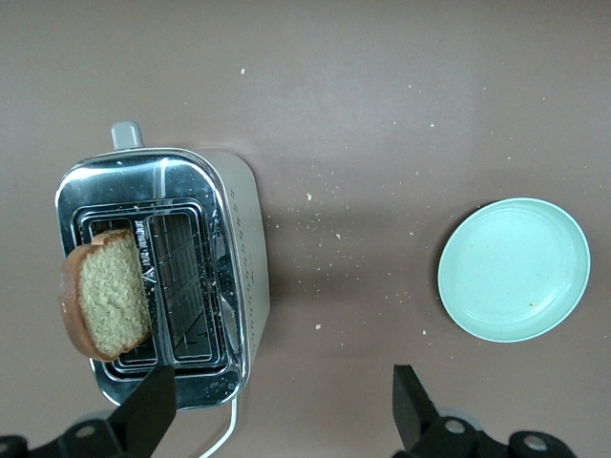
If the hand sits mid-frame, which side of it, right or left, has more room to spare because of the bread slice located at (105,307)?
right
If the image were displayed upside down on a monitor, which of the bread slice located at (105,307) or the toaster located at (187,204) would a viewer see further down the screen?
the toaster
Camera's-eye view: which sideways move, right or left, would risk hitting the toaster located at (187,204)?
left
